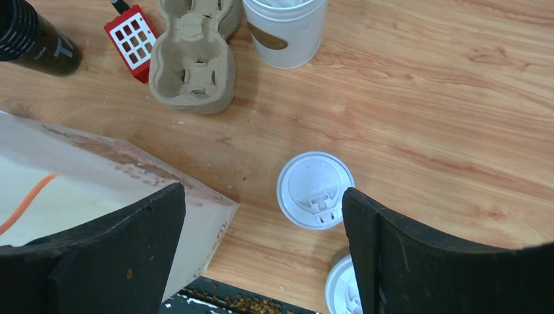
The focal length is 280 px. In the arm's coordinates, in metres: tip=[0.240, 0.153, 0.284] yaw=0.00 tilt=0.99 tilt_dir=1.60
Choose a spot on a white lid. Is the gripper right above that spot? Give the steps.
White lid: pixel (316, 179)
Where the gripper would land: (278, 188)
Gap right in the image ≈ 0.042 m
Gap up in the image ≈ 0.009 m
Image right, in the arm's axes = (cos(yaw), sin(yaw)) = (cos(0.00), sin(0.00)) = (1.000, 0.000)
Image up, in the arm's axes = (-sin(yaw), cos(yaw)) = (0.000, 1.000)
Move = gap right × image right + gap up × image up = 0.042 × (1.000, 0.000) + 0.009 × (0.000, 1.000) = (0.042, 0.009) m
Target = tip + move = (0.240, 0.153) + (0.042, 0.009) = (0.282, 0.162) m
Length of the move = √(0.042² + 0.009²) = 0.043 m
Lined up (within 0.02 m)? 0.043 ≥ 0.02, so no
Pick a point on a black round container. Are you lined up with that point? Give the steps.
Black round container: pixel (37, 48)
Where the gripper would land: (278, 188)
Gap right in the image ≈ -0.322 m
Gap up in the image ≈ 0.186 m
Image right, in the arm's axes = (cos(yaw), sin(yaw)) = (cos(0.00), sin(0.00)) = (1.000, 0.000)
Image up, in the arm's axes = (-sin(yaw), cos(yaw)) = (0.000, 1.000)
Move = gap right × image right + gap up × image up = -0.322 × (1.000, 0.000) + 0.186 × (0.000, 1.000) = (-0.322, 0.186) m
Target = tip + move = (0.240, 0.153) + (-0.322, 0.186) = (-0.082, 0.339) m
Length of the move = √((-0.322)² + 0.186²) = 0.372 m
Lined up (within 0.02 m)? 0.372 ≥ 0.02, so no
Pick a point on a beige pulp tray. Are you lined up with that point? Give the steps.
Beige pulp tray: pixel (193, 68)
Where the gripper would land: (278, 188)
Gap right in the image ≈ -0.124 m
Gap up in the image ≈ 0.171 m
Image right, in the arm's axes = (cos(yaw), sin(yaw)) = (cos(0.00), sin(0.00)) = (1.000, 0.000)
Image up, in the arm's axes = (-sin(yaw), cos(yaw)) = (0.000, 1.000)
Move = gap right × image right + gap up × image up = -0.124 × (1.000, 0.000) + 0.171 × (0.000, 1.000) = (-0.124, 0.171) m
Target = tip + move = (0.240, 0.153) + (-0.124, 0.171) = (0.116, 0.324) m
Length of the move = √((-0.124)² + 0.171²) = 0.211 m
Lined up (within 0.02 m)? 0.211 ≥ 0.02, so no
